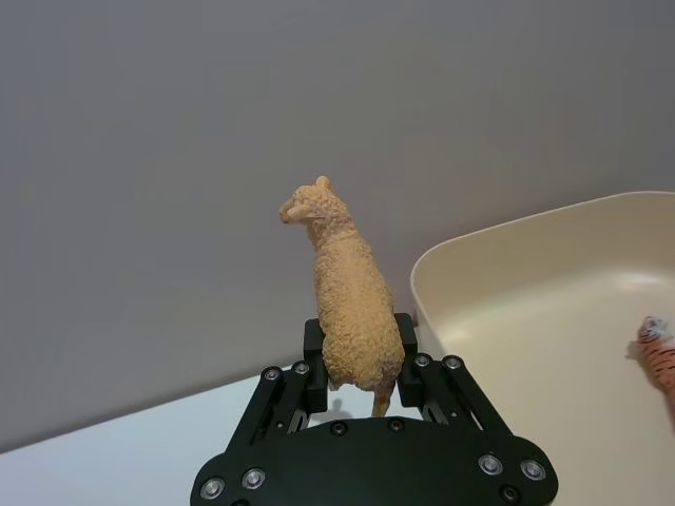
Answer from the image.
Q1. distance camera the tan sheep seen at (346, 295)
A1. Around 15.9 cm.

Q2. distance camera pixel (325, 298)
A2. Around 16.2 cm.

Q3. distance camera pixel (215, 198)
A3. Around 26.1 cm.

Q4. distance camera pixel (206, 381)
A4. Around 32.3 cm.

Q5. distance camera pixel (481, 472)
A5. Around 10.2 cm.

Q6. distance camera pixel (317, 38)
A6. Around 23.4 cm.

